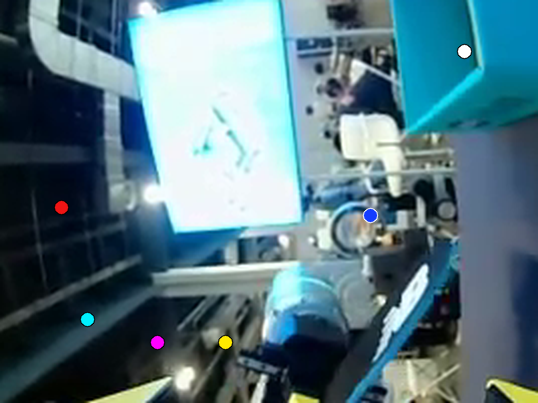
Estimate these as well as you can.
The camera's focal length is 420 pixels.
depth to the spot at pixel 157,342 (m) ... 6.4
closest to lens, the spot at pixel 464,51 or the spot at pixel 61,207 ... spot at pixel 464,51
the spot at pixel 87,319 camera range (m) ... 5.3
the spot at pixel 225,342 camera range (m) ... 6.8
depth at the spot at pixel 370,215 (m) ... 3.2
